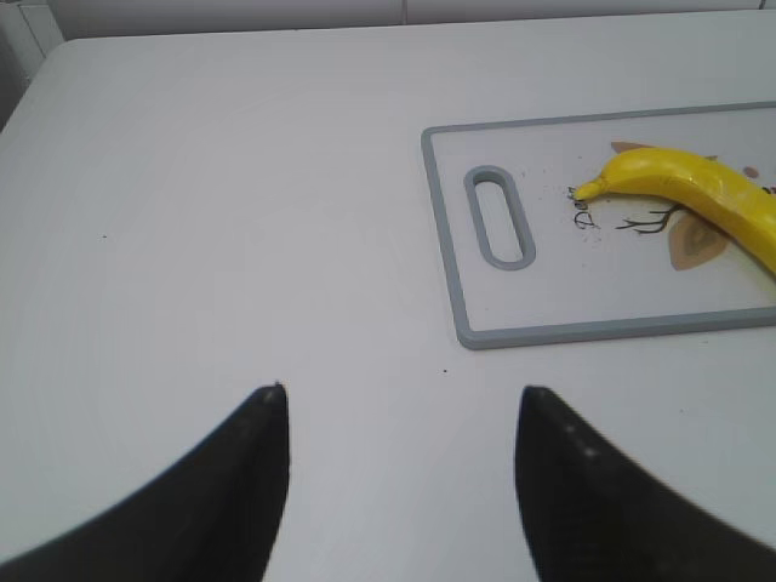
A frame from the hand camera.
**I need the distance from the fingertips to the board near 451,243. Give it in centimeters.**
32.8 cm

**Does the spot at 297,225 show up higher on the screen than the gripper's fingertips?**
yes

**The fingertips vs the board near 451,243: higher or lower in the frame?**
lower

